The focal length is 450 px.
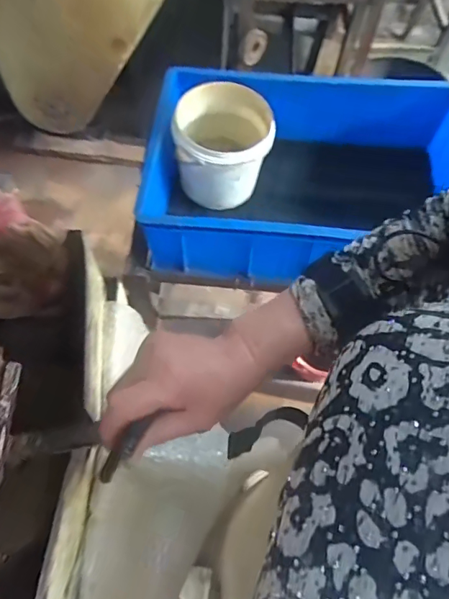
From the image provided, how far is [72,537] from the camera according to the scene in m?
0.464

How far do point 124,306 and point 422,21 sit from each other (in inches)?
95.72

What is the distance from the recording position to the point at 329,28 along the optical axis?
215.4cm

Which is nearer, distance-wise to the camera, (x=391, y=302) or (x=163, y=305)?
(x=391, y=302)

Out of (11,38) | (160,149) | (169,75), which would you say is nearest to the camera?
(160,149)

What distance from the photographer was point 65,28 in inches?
45.23

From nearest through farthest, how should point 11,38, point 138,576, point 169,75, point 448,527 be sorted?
point 448,527, point 138,576, point 169,75, point 11,38

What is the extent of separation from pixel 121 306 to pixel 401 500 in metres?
0.468

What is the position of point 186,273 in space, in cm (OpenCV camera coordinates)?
(-6.4, -4.4, 75.3)

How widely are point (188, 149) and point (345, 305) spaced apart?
431mm

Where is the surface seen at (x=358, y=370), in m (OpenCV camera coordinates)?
(0.071, 0.037, 0.246)

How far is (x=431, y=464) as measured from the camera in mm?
194

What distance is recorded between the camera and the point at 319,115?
2.734ft

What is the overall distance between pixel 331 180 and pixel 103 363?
584 mm

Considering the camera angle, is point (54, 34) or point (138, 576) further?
point (54, 34)

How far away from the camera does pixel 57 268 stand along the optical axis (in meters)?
0.556

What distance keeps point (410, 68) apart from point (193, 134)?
169.4cm

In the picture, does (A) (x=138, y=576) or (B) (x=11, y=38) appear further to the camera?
(B) (x=11, y=38)

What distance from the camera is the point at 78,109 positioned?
4.723ft

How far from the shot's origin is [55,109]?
1450 millimetres

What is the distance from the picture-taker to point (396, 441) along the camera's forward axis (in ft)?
0.683

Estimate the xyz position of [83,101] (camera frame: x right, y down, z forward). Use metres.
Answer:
(-0.450, -0.630, 1.402)

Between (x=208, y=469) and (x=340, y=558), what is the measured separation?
0.446 m
